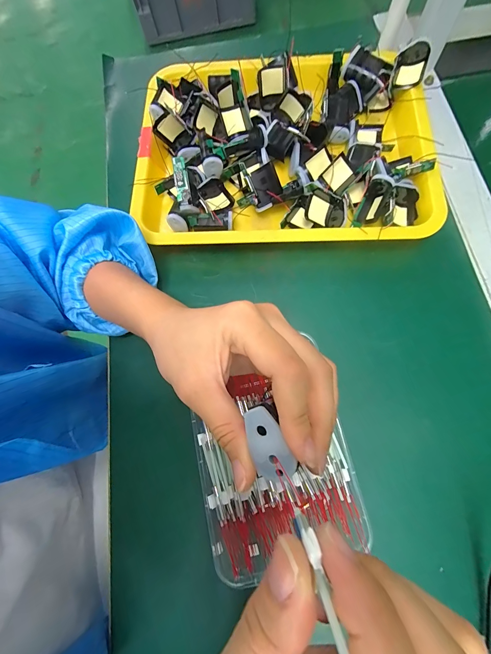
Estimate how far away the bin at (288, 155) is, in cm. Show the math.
Edge pixels: (136, 161), (434, 143)
Actual size ≈ 34.1 cm
Apparent size = sqrt((434 - 136)^2 + (161 - 143)^2) = 299 px
Focal length ≈ 290 px
Distance = focal length * actual size / apparent size = 290 * 34.1 / 299 = 33.1 cm
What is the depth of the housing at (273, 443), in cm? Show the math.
Edge pixels: (256, 406), (290, 478)
Actual size ≈ 3.9 cm
Apparent size = sqrt((290 - 256)^2 + (478 - 406)^2) = 80 px
Distance = focal length * actual size / apparent size = 290 * 3.9 / 80 = 14.1 cm
